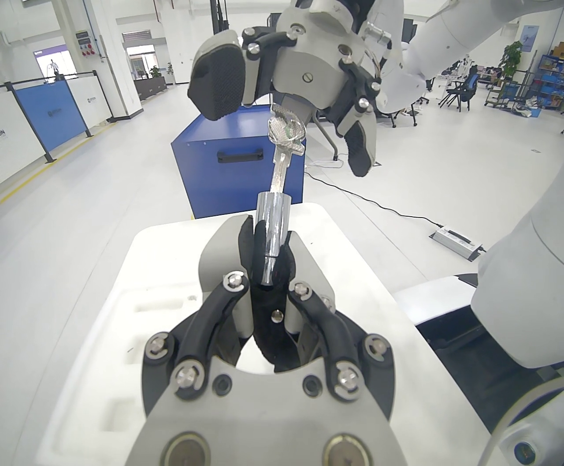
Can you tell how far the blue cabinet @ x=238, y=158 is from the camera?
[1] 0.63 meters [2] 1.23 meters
1
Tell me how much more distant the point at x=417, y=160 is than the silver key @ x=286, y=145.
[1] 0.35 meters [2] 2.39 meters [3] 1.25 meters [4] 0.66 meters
2
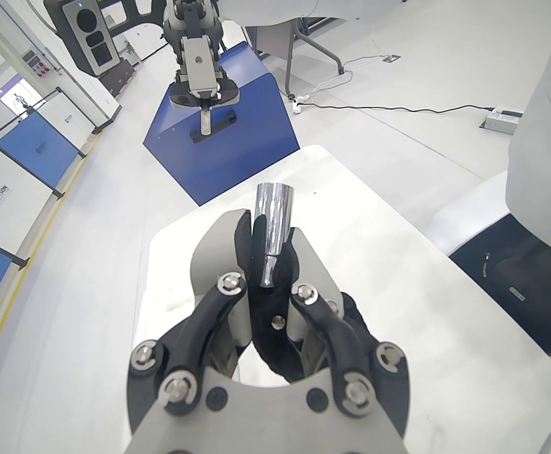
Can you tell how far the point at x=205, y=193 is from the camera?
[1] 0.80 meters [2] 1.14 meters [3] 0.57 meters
1
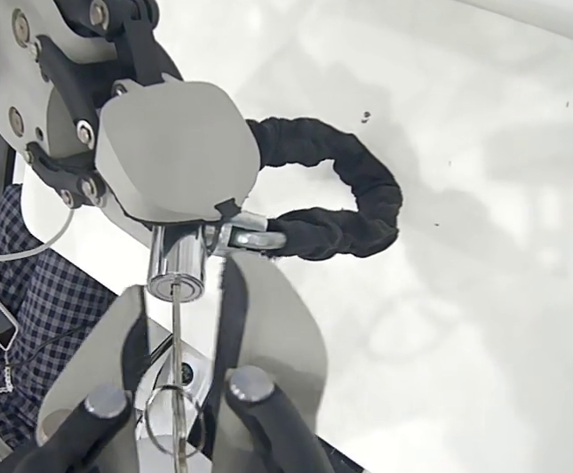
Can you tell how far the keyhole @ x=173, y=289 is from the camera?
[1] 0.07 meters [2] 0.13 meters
2
